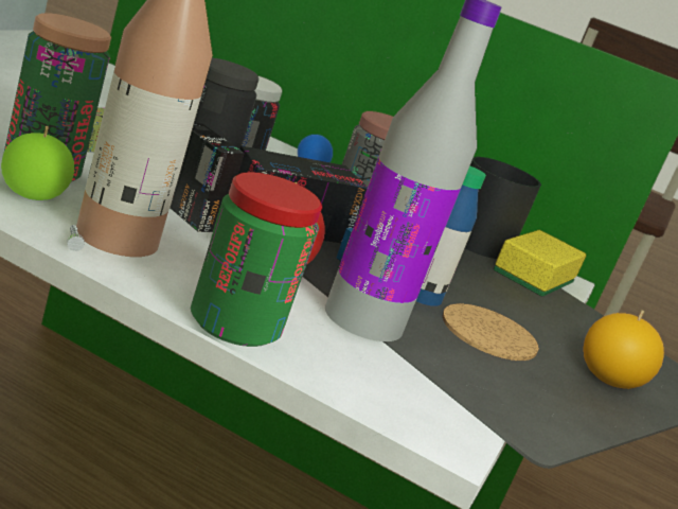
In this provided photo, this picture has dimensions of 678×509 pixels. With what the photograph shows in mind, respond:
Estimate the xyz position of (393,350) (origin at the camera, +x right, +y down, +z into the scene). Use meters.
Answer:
(0.048, 0.085, 0.835)

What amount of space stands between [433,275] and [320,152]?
34.7 centimetres

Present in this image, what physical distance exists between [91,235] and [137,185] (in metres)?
0.066

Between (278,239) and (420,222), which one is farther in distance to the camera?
(420,222)

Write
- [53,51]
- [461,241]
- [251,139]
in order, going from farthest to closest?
1. [251,139]
2. [461,241]
3. [53,51]

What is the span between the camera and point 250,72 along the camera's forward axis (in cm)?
101.7

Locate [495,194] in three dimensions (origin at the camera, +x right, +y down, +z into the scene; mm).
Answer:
(187, -71, 1123)

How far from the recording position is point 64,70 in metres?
0.873

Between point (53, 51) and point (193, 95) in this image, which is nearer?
point (193, 95)

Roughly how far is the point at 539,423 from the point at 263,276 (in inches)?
10.59

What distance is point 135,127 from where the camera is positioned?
30.95 inches

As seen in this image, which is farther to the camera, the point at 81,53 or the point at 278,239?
the point at 81,53

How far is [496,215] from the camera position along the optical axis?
1.131 m

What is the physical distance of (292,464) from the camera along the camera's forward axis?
5.622 ft

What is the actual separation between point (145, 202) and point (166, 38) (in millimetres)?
143

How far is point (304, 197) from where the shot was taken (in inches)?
29.31

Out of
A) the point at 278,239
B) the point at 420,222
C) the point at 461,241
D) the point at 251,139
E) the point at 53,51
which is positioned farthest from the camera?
the point at 251,139

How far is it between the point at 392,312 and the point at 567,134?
67.7 centimetres

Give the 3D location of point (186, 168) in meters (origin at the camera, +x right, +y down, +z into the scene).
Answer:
(-0.153, -0.087, 0.944)

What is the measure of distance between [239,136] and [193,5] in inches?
10.17

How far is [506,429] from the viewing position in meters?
0.764

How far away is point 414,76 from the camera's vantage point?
57.64 inches

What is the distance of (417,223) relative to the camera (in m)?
0.793
